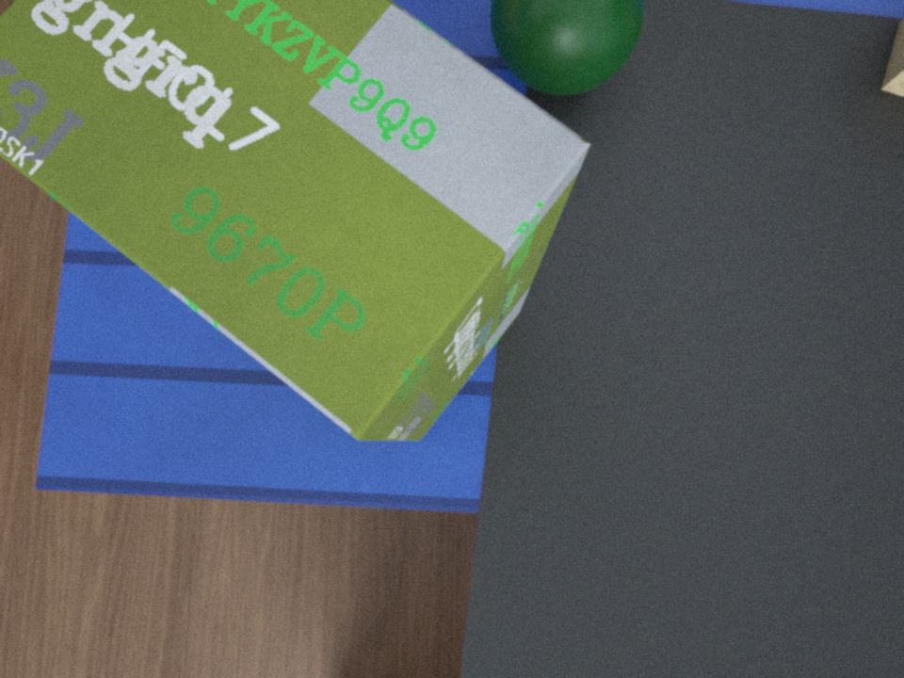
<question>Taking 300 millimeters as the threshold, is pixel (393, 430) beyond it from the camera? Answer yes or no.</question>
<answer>no</answer>
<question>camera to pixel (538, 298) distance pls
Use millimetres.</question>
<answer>295 millimeters, roughly.</answer>
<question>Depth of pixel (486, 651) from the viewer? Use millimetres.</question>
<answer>Around 277 millimeters.</answer>
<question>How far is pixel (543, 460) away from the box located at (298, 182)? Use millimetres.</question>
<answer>Best guess: 187 millimeters.</answer>
